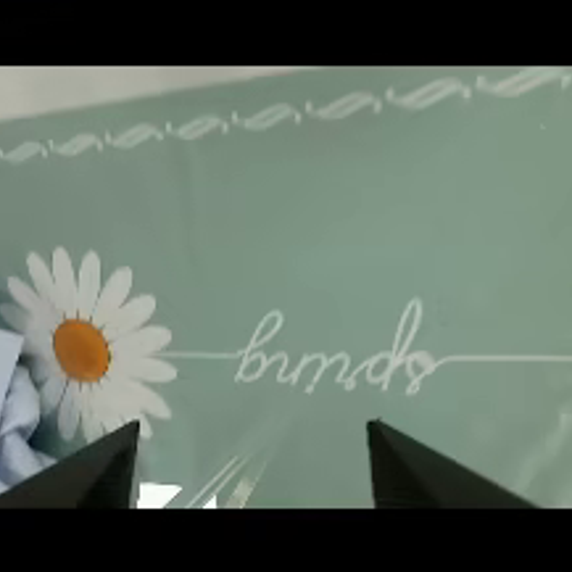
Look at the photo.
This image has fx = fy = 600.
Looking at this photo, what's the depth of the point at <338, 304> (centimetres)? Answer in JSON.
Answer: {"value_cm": 28.9}
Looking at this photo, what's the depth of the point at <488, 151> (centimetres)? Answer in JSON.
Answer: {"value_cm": 25.5}
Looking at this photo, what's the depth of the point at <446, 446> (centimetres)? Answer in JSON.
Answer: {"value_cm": 28.4}
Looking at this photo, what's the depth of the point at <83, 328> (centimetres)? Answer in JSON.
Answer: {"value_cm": 34.5}
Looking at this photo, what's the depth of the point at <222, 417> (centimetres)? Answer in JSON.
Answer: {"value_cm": 32.5}
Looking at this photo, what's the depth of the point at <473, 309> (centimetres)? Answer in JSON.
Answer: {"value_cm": 26.8}
